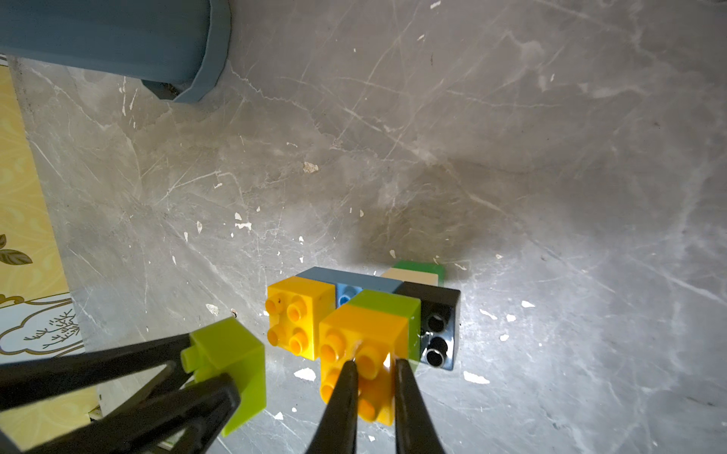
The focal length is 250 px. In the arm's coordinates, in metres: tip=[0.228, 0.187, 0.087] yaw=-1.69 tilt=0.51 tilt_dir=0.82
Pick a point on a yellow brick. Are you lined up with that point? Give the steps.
Yellow brick: pixel (301, 300)
Where the gripper would land: (374, 372)
Offset right in the picture ≈ -0.042 m
Offset up in the picture ≈ 0.015 m
Picture right, in the arm's axes = (cos(yaw), sin(yaw)) = (cos(-1.69), sin(-1.69)) = (-0.119, -0.993)
Picture up, in the arm's axes = (-sin(yaw), cos(yaw)) = (0.993, -0.119)
Move = offset right · picture right + offset up · picture up = -0.042 · (-0.119, -0.993) + 0.015 · (0.993, -0.119) = (0.020, 0.040) m
Target = tip + move = (0.228, 0.187) + (0.020, 0.040) = (0.248, 0.227) m
Length of the move = √(0.020² + 0.040²) = 0.045 m
Lined up (within 0.02 m)? 0.045 ≥ 0.02, so no
